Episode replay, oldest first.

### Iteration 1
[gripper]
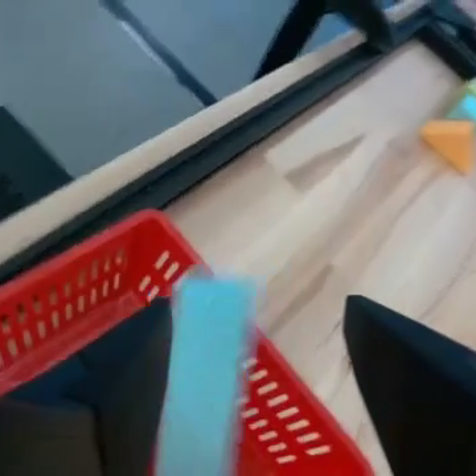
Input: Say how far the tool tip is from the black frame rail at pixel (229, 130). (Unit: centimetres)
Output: 19.7 cm
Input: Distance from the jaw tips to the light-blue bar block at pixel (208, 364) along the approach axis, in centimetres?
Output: 4.0 cm
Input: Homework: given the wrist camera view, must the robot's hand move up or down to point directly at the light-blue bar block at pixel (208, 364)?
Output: down

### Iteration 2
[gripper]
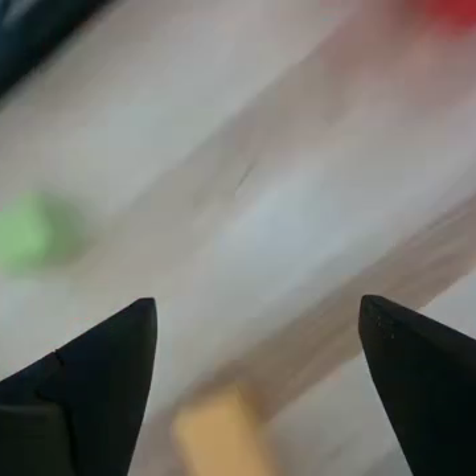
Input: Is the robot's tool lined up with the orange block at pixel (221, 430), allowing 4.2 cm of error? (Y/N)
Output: N
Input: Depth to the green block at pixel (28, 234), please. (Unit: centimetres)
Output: 20.0 cm
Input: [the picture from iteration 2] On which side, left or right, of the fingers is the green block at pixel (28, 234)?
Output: left
